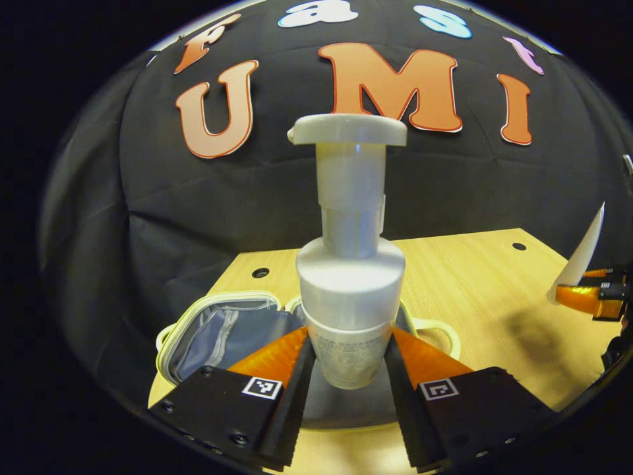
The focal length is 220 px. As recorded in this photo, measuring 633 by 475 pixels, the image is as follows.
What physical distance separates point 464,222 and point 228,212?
2.613 feet

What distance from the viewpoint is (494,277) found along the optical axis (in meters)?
0.393

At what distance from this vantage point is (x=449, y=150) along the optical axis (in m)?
0.459

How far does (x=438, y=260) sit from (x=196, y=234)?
830 millimetres

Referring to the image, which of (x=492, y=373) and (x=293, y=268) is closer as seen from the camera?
(x=492, y=373)

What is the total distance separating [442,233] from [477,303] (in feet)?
1.170

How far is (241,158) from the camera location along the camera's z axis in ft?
1.779

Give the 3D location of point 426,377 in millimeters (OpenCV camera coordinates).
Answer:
(48, 76, 68)

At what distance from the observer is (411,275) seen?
1.556 ft

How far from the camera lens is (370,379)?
123mm

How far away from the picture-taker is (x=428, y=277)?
0.448 meters

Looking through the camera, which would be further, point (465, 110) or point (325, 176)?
point (465, 110)

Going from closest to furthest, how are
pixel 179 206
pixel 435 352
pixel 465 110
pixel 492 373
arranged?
1. pixel 492 373
2. pixel 435 352
3. pixel 465 110
4. pixel 179 206

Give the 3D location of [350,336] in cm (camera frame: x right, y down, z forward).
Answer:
(1.4, 5.1, 8.5)

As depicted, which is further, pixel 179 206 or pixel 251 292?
pixel 179 206

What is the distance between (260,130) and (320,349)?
57.2 cm

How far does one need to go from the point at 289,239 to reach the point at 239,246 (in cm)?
20.4

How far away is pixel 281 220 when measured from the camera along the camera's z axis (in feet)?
2.157

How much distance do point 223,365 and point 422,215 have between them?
26.63 inches

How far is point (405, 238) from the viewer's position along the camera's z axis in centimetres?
65.3

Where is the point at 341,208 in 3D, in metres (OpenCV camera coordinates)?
(0.009, -0.012, 0.073)

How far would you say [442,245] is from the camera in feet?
1.888

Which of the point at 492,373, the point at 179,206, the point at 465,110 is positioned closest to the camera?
the point at 492,373
